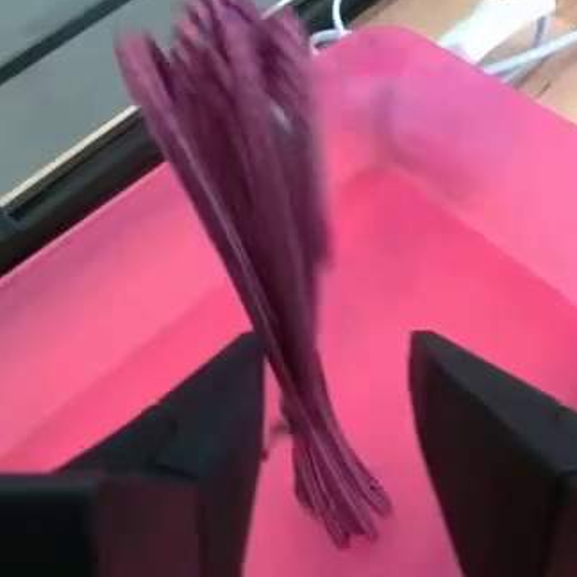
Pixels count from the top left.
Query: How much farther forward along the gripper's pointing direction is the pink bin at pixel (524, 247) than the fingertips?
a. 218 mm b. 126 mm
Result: b
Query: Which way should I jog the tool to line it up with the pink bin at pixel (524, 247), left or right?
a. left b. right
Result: b
